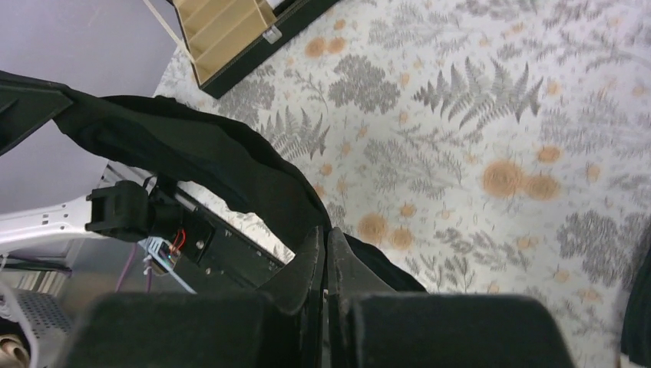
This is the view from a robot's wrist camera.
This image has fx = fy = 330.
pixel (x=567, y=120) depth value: 15 in
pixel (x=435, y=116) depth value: 18 in
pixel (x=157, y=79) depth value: 31 in
